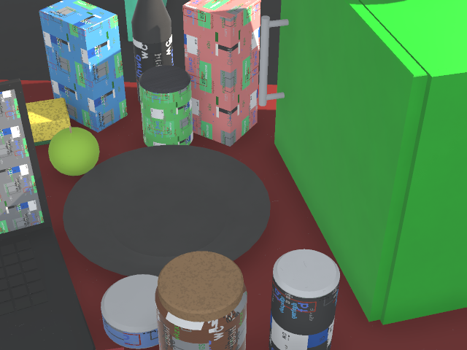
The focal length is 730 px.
Q1. Which one's further back, the can at (131, 311) or the jar at (201, 303)? Format: JSON
A1. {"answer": "can"}

Q2. Find the real distance, not the image one, between the plate at (165, 208) and the can at (131, 311). Use centimetres. Format: JSON
A2. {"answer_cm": 21.1}

Q3. What distance is the surface at (224, 127) from the camera at in centimetres? Format: JSON
A3. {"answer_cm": 106.9}

Q4. Along the viewing direction, how far away is the box at (222, 65) in centimetres? Format: JSON
A4. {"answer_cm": 100.8}

